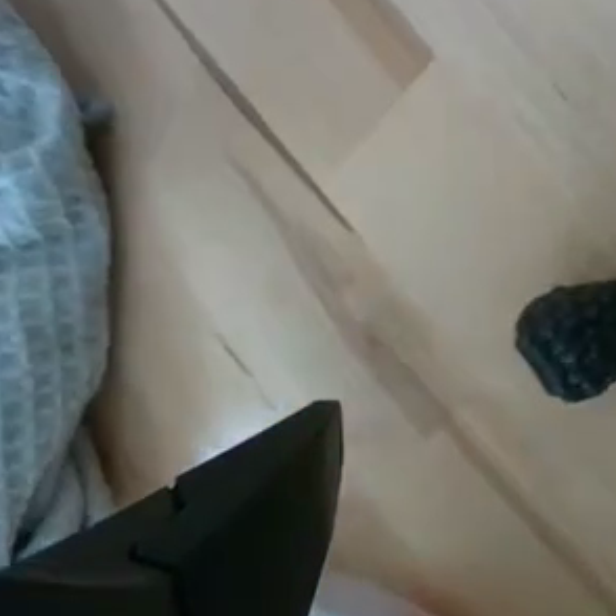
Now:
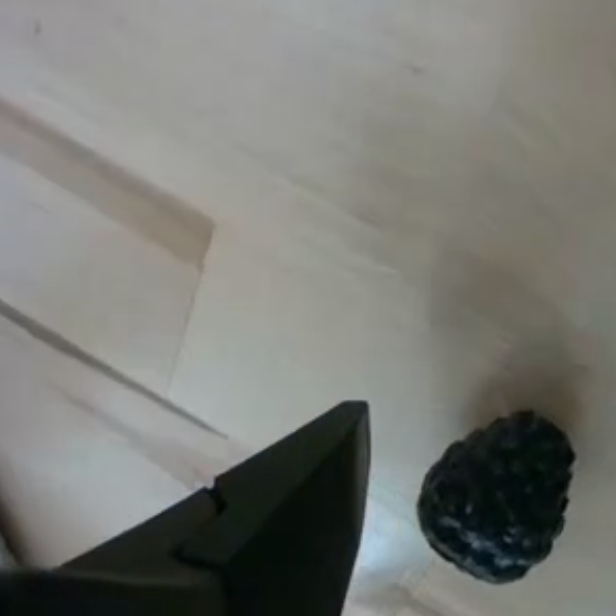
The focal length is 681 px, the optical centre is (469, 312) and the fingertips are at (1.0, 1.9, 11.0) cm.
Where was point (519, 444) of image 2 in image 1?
[612, 301]
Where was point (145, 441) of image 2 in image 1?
[282, 216]
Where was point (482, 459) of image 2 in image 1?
[582, 302]
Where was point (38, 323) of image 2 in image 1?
[237, 89]
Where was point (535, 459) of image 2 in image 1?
out of view
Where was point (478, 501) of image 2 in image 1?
[570, 329]
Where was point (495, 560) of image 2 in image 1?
[569, 376]
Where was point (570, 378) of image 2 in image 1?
out of view
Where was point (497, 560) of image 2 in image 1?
[570, 376]
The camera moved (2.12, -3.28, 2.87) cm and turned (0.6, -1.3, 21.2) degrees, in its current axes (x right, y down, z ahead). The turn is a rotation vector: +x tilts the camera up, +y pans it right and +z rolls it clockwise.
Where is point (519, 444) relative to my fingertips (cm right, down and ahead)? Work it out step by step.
Same point in image 1: (612, 301)
Lens distortion: small
Without the rotation = (612, 301) rotated by (-0.6, 1.3, -21.2) degrees = (615, 254)
Disparity in y = 254 - 444 = -190 px
Pixels from centre = 254 - 312 = -58 px
Depth = (focal length * move down - pixels from centre * move ahead) / disparity = (681 * (-3.28) - (-58) * 2.87) / (-190) = (-2233.68 - (-166.46)) / (-190) = -2067.22 / (-190) = 10.9 cm
Right of the camera = (x - centre x) * depth / focal length = (519 - 469) * 10.9 / 681 = 0.8 cm
Down from the camera = (y - centre y) * depth / focal length = (444 - 312) * 10.9 / 681 = 2.1 cm
Offset = (right, down, depth) - fingertips = (0.8, 2.1, 10.9) - (1.0, 1.9, 11.0) = (-0.2, 0.2, -0.1) cm
Would the fingertips close on that exact spot? yes
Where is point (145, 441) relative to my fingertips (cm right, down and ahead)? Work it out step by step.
Same point in image 1: (282, 216)
Lens distortion: small
Without the rotation = (282, 216) rotated by (-0.6, 1.3, -21.2) degrees = (278, 294)
Disparity in y = 294 - 441 = -147 px
Pixels from centre = 294 - 312 = -18 px
Depth = (focal length * move down - pixels from centre * move ahead) / disparity = (681 * (-3.28) - (-18) * 2.87) / (-147) = (-2233.68 - (-51.66)) / (-147) = -2182.02 / (-147) = 14.8 cm
Right of the camera = (x - centre x) * depth / focal length = (145 - 469) * 14.8 / 681 = -7.0 cm
Down from the camera = (y - centre y) * depth / focal length = (441 - 312) * 14.8 / 681 = 2.8 cm
Offset = (right, down, depth) - fingertips = (-7.0, 2.8, 14.8) - (1.0, 1.9, 11.0) = (-8.0, 0.9, 3.8) cm
Would the fingertips close on that exact spot? no
